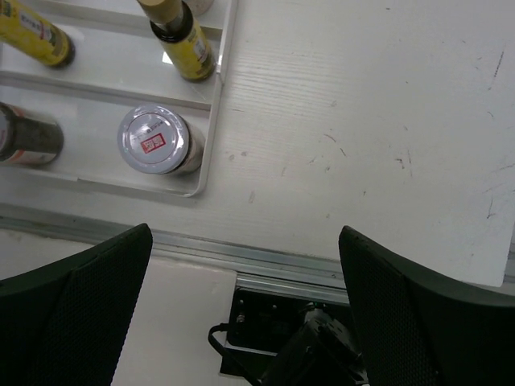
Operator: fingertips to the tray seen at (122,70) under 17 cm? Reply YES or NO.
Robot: NO.
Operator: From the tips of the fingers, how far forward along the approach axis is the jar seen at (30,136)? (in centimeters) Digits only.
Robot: 16.6
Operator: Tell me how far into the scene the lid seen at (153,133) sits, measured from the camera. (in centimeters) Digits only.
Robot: 27.3
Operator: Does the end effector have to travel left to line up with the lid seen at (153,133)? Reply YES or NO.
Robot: YES.
